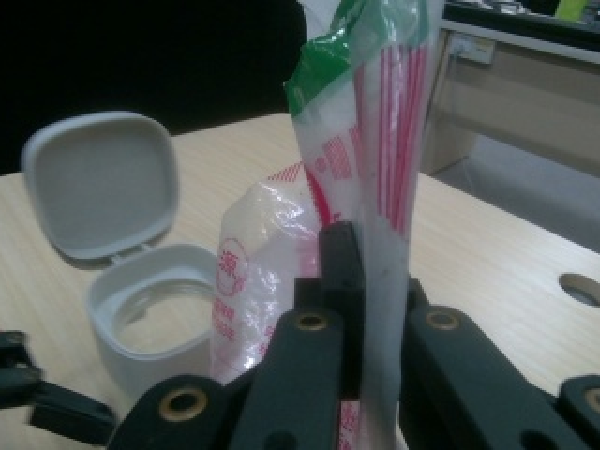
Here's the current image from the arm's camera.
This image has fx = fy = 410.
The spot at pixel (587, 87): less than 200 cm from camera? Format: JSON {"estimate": true}
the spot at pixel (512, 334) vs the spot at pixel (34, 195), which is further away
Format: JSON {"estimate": "spot at pixel (512, 334)"}
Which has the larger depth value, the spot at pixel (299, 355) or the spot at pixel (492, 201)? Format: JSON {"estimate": "spot at pixel (492, 201)"}
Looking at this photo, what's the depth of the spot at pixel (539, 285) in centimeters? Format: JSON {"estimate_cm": 40.1}
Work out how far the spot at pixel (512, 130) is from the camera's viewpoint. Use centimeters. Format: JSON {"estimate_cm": 150.1}
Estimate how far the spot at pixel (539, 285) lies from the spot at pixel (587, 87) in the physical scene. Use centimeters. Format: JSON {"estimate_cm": 119.9}
